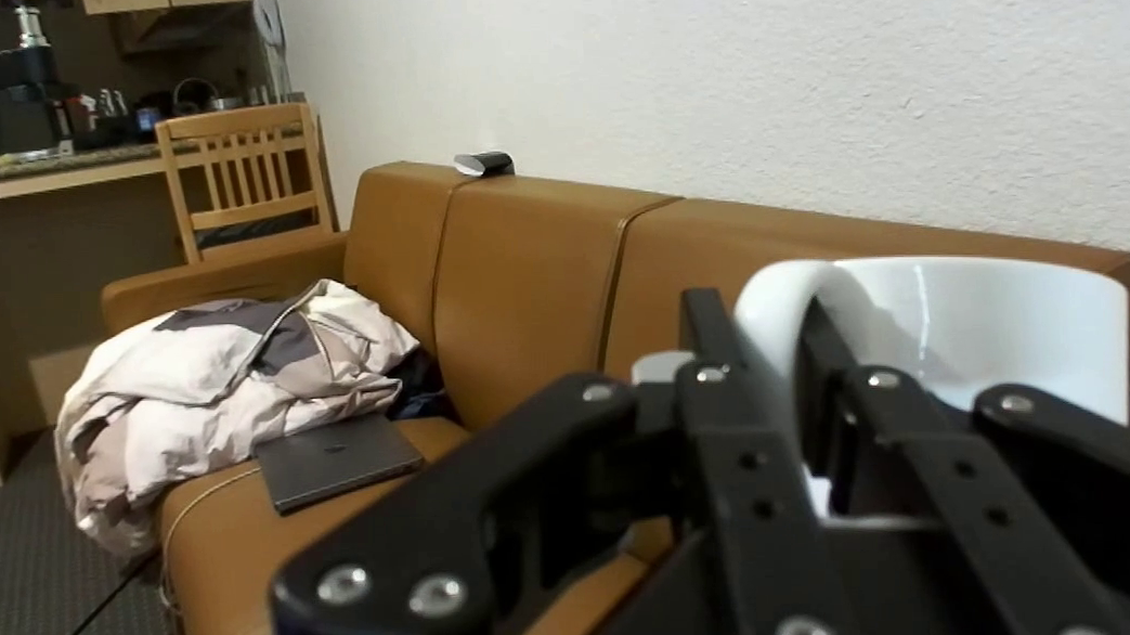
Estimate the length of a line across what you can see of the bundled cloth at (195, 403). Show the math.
Actual size ≈ 70.5 cm
Edge pixels: (61, 484), (369, 300)
Size in pixels = √((369 - 61)² + (484 - 300)²) = 359 px
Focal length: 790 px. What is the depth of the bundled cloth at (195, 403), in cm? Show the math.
Distance from the camera = focal length · actual size / size in pixels = 790 · 70.5 / 359 = 155.1 cm
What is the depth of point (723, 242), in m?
0.91
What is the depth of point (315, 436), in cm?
139.7
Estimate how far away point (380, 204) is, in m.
1.89
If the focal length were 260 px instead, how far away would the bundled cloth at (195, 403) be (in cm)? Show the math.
Distance from the camera = focal length · actual size / size in pixels = 260 · 70.5 / 359 = 51.1 cm
